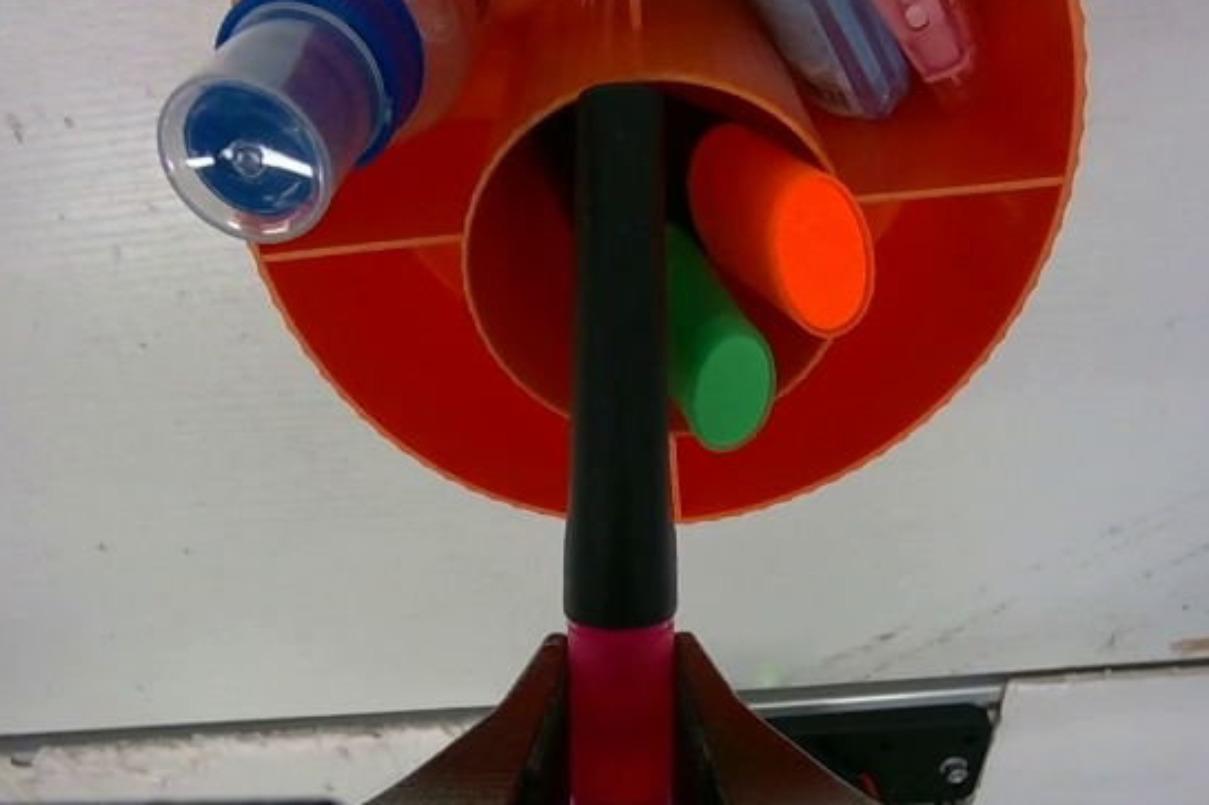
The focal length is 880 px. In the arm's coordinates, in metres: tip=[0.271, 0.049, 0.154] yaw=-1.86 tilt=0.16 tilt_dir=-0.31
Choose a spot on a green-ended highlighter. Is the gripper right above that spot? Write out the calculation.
Green-ended highlighter: at (715, 371)
Where the gripper would land: (624, 622)
Offset right in the image ≈ 0.015 m
Offset up in the image ≈ 0.039 m
Image right, in the arm's axes = (cos(yaw), sin(yaw)) = (cos(-1.86), sin(-1.86)) = (-0.285, -0.958)
Image up, in the arm's axes = (-sin(yaw), cos(yaw)) = (0.958, -0.285)
Move = offset right × image right + offset up × image up = 0.015 × (-0.285, -0.958) + 0.039 × (0.958, -0.285) = (0.033, -0.025) m
Goal = tip + move = (0.271, 0.049) + (0.033, -0.025) = (0.304, 0.024) m
Length of the move = √(0.033² + (-0.025)²) = 0.041 m
Lined up (within 0.02 m)? 0.041 ≥ 0.02, so no
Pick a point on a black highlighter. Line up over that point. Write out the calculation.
Black highlighter: at (620, 371)
Where the gripper would land: (624, 622)
Offset right in the image ≈ 0.000 m
Offset up in the image ≈ 0.047 m
Image right, in the arm's axes = (cos(yaw), sin(yaw)) = (cos(-1.86), sin(-1.86)) = (-0.285, -0.958)
Image up, in the arm's axes = (-sin(yaw), cos(yaw)) = (0.958, -0.285)
Move = offset right × image right + offset up × image up = 0.000 × (-0.285, -0.958) + 0.047 × (0.958, -0.285) = (0.045, -0.013) m
Goal = tip + move = (0.271, 0.049) + (0.045, -0.013) = (0.316, 0.036) m
Length of the move = √(0.045² + (-0.013)²) = 0.047 m
Already lined up (within 0.02 m)? 0.047 ≥ 0.02, so no
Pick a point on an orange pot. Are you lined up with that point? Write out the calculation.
Orange pot: at (371, 347)
Where the gripper would land: (624, 622)
Offset right in the image ≈ -0.056 m
Offset up in the image ≈ 0.015 m
Image right, in the arm's axes = (cos(yaw), sin(yaw)) = (cos(-1.86), sin(-1.86)) = (-0.285, -0.958)
Image up, in the arm's axes = (-sin(yaw), cos(yaw)) = (0.958, -0.285)
Move = offset right × image right + offset up × image up = -0.056 × (-0.285, -0.958) + 0.015 × (0.958, -0.285) = (0.030, 0.049) m
Goal = tip + move = (0.271, 0.049) + (0.030, 0.049) = (0.301, 0.098) m
Length of the move = √(0.030² + 0.049²) = 0.057 m
Lined up (within 0.02 m)? 0.057 ≥ 0.02, so no
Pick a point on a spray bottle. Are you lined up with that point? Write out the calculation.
Spray bottle: at (285, 116)
Where the gripper would land: (624, 622)
Offset right in the image ≈ -0.033 m
Offset up in the image ≈ 0.085 m
Image right, in the arm's axes = (cos(yaw), sin(yaw)) = (cos(-1.86), sin(-1.86)) = (-0.285, -0.958)
Image up, in the arm's axes = (-sin(yaw), cos(yaw)) = (0.958, -0.285)
Move = offset right × image right + offset up × image up = -0.033 × (-0.285, -0.958) + 0.085 × (0.958, -0.285) = (0.091, 0.007) m
Goal = tip + move = (0.271, 0.049) + (0.091, 0.007) = (0.362, 0.056) m
Length of the move = √(0.091² + 0.007²) = 0.091 m
Lined up (within 0.02 m)? 0.091 ≥ 0.02, so no
